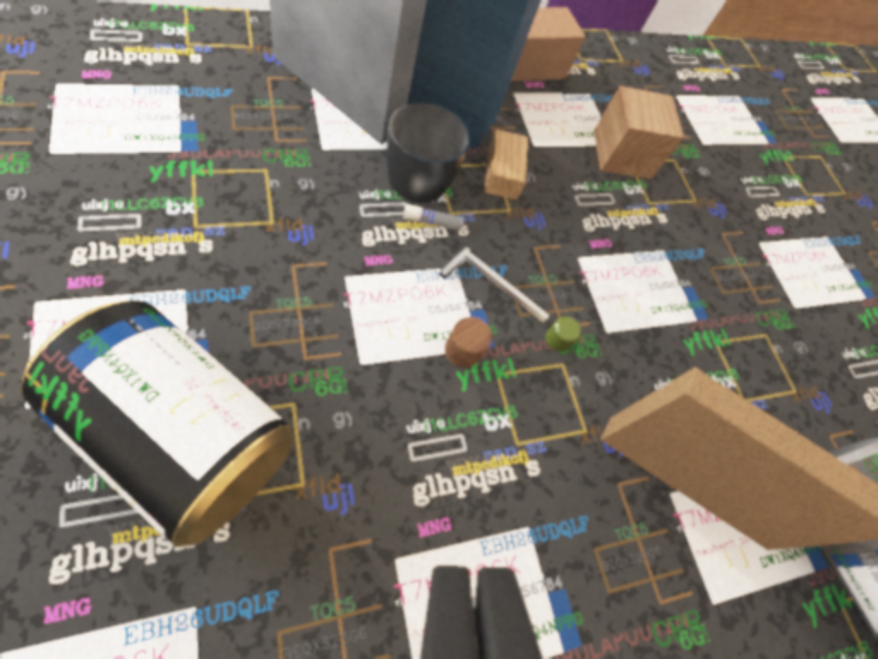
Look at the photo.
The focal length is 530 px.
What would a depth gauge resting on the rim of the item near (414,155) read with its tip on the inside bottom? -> 1.7 inches.
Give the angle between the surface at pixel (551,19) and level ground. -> 0°.
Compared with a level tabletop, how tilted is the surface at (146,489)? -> 49°.
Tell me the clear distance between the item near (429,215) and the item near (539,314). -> 0.6 inches.
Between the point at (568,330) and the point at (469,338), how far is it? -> 3.0 inches.
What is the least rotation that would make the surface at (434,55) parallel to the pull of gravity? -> 0°.
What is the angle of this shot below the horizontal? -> 61°.
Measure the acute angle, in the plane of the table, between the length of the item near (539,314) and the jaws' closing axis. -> 37°.
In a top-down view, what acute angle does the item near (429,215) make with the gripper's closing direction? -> 5°.
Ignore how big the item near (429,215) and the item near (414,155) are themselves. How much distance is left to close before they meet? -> 0.3 inches.
